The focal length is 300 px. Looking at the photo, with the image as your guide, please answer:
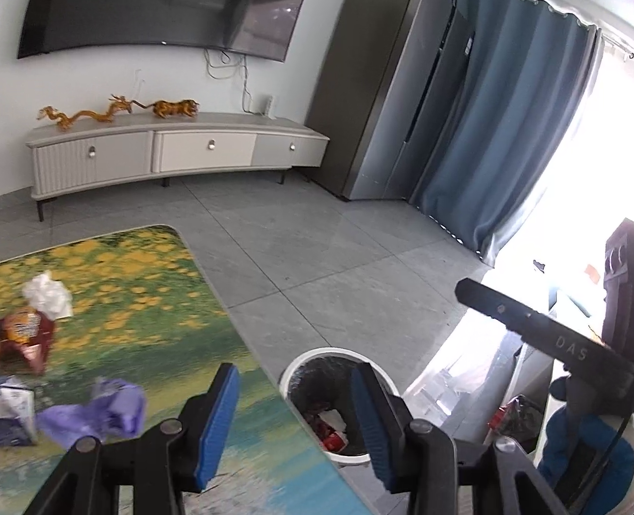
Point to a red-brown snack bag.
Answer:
[11, 340]

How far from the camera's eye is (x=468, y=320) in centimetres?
137.9

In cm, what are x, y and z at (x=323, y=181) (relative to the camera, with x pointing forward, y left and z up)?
(214.7, -5.2, 56.2)

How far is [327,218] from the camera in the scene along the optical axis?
177.9 cm

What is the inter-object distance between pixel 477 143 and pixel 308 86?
1.350m

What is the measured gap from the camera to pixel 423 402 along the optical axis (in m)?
0.867

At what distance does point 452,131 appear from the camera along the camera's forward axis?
7.003 ft

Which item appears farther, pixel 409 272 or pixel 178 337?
pixel 409 272

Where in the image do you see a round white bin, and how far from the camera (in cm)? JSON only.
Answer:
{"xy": [329, 385], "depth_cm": 62.7}

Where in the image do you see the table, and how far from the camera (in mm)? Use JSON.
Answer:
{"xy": [252, 474], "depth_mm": 190}

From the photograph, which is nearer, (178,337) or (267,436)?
(267,436)

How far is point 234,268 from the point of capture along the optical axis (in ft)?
3.711

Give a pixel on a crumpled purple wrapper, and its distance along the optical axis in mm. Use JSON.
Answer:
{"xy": [106, 413], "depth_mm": 159}

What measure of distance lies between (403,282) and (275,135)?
1.132 meters

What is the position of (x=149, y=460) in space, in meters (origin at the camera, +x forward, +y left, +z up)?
(0.053, 0.042, -0.050)

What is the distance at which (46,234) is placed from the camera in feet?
3.017

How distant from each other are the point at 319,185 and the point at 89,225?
1599mm

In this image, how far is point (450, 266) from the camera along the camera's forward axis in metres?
1.815

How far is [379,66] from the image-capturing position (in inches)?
62.92

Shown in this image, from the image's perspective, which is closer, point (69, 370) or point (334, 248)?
point (69, 370)

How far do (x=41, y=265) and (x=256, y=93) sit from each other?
1.826m
